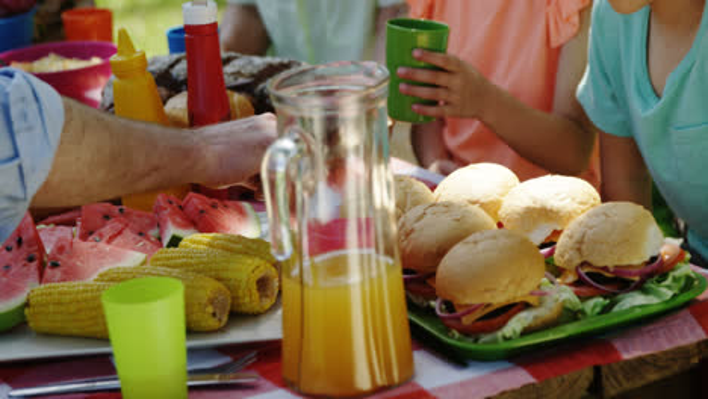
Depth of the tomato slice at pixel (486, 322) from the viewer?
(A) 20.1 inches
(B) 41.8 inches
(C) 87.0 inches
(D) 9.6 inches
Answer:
(B)
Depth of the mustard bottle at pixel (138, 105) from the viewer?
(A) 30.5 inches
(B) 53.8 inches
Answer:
(B)
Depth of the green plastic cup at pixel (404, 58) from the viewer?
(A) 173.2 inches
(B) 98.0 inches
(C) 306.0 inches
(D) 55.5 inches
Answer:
(D)
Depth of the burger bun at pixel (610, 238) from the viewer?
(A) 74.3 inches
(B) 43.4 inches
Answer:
(B)
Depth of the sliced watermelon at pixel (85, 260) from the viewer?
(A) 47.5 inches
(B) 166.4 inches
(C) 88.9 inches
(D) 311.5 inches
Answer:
(A)
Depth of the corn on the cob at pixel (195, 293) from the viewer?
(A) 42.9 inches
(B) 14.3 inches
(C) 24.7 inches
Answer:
(A)
